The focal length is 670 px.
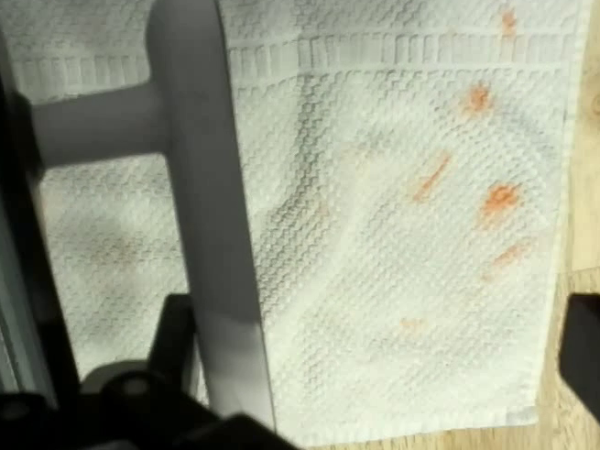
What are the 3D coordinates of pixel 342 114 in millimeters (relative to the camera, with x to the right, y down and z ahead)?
(18, -49, 301)

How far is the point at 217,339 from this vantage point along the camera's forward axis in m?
0.143

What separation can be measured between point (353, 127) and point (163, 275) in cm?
11.1

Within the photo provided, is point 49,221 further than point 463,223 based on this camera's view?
No

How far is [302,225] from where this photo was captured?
0.315 m

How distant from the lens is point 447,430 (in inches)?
14.83

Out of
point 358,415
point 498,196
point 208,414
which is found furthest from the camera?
point 358,415

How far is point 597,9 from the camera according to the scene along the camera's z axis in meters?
0.310

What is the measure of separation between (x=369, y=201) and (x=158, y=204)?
9.8 centimetres

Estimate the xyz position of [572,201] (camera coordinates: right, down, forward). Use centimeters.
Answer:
(13.4, -1.2, 34.2)

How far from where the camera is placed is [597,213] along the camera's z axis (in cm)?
34.8

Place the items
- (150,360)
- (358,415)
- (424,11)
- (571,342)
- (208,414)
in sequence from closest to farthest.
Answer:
(208,414), (150,360), (571,342), (424,11), (358,415)

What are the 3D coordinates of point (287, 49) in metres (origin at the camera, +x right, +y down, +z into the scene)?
(-0.006, -0.075, 0.287)

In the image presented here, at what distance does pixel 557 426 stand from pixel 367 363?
0.126 m

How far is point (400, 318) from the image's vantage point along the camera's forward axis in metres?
0.345

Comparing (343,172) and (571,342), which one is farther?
(343,172)

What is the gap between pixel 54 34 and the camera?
269 millimetres

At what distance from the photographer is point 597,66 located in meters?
0.319

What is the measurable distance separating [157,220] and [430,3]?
0.498ft

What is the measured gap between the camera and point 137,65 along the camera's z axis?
0.916ft

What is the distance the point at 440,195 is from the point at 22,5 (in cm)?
20.2

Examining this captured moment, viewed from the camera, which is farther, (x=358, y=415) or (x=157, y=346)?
(x=358, y=415)

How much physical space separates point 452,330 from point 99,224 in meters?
0.186
